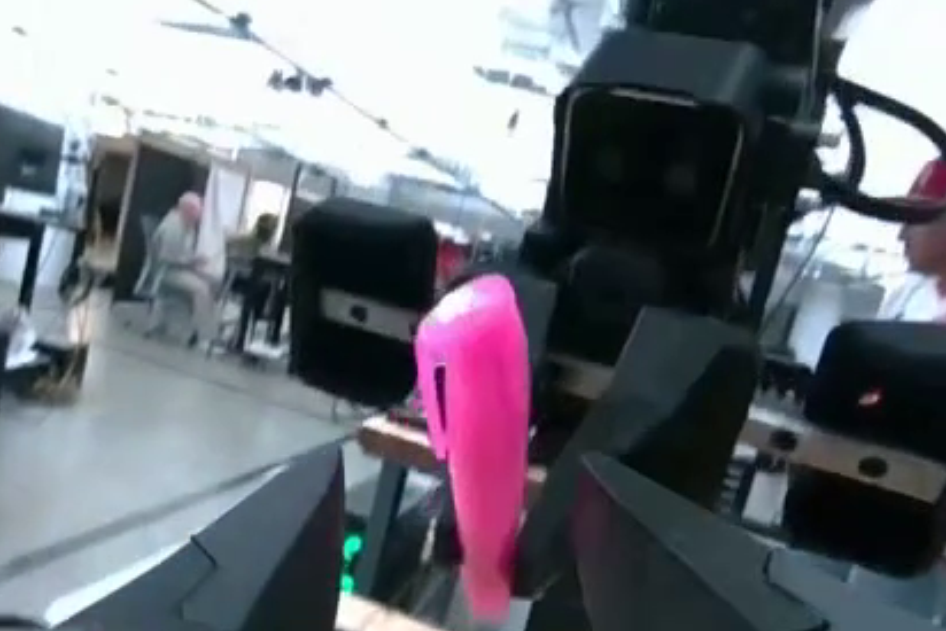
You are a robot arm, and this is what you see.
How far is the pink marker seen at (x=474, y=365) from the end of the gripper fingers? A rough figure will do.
Approximately 2 cm

